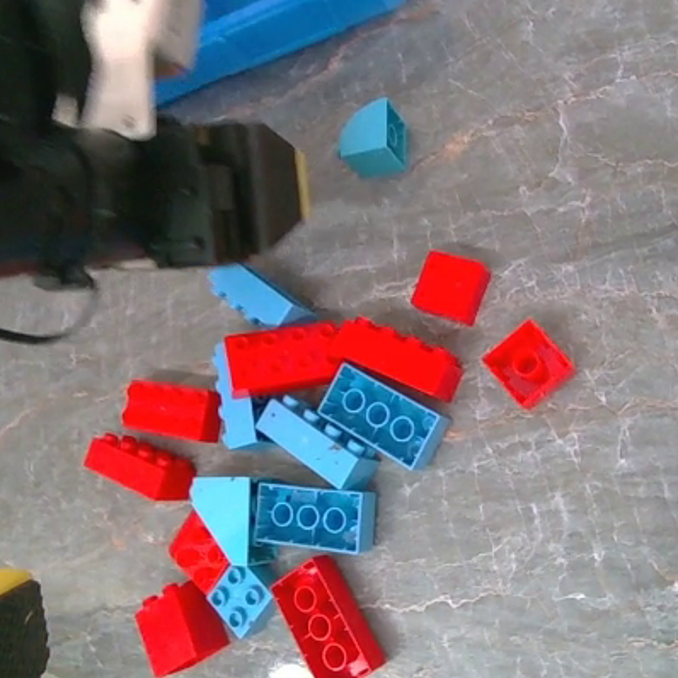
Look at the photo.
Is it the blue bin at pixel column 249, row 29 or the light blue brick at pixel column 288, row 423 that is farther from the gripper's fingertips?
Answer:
the blue bin
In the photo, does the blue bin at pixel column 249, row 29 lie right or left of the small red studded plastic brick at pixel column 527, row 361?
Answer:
left
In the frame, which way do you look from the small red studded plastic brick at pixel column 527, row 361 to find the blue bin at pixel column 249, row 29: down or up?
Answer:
up
